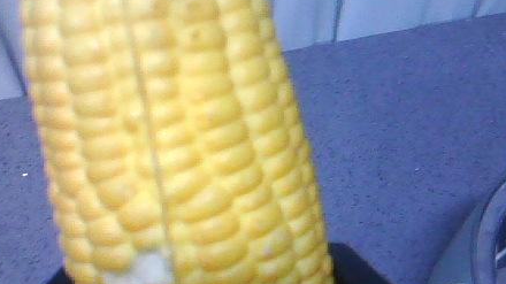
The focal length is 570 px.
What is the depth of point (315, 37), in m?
0.683
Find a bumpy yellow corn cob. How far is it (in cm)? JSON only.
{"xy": [184, 198], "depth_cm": 8.4}
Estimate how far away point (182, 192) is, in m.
0.084
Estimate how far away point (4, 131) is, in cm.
61.8
